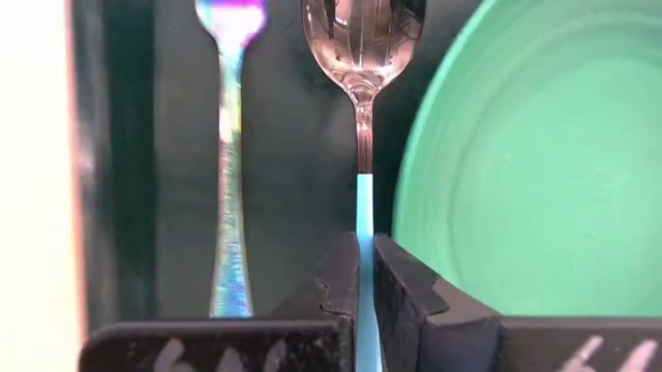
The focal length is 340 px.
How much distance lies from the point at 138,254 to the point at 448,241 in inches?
5.29

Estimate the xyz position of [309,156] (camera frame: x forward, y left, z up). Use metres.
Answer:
(0.147, 0.011, 0.014)

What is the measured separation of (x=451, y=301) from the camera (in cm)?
6.3

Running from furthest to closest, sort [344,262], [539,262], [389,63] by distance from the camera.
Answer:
[539,262] → [389,63] → [344,262]

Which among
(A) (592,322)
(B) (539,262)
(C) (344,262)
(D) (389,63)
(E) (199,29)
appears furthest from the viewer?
(B) (539,262)

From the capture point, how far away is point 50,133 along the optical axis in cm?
13.1

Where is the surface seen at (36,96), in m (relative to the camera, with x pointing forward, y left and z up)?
(0.128, 0.115, 0.036)

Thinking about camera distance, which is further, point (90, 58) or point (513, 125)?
point (513, 125)

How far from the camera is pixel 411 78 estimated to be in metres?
0.145

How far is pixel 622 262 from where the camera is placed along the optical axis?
17.1 cm

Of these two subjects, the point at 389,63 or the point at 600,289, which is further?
the point at 600,289

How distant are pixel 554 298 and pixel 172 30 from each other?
21.4 cm

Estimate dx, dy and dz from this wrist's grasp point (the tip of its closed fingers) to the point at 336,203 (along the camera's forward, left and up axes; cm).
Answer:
(4.3, 0.9, 1.3)

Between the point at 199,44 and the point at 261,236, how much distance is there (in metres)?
0.083

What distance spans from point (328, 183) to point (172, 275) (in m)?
0.080

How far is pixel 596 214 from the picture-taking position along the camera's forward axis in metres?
0.164

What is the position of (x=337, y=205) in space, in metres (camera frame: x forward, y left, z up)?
(0.153, -0.002, -0.007)

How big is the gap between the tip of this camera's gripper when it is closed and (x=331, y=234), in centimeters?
4.7

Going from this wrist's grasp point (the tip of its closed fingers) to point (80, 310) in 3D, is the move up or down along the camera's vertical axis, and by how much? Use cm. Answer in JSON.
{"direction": "down", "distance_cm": 3.5}

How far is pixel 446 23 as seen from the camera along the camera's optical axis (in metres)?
0.144

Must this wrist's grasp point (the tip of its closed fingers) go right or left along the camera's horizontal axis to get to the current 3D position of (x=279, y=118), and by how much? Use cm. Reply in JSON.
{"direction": "left", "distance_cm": 3.3}

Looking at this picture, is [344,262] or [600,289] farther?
[600,289]

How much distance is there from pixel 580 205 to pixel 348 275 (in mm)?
147

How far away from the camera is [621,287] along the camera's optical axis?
173 mm

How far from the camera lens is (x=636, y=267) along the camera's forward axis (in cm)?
17.2

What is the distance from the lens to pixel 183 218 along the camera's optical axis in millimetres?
143

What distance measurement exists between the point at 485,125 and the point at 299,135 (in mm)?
81
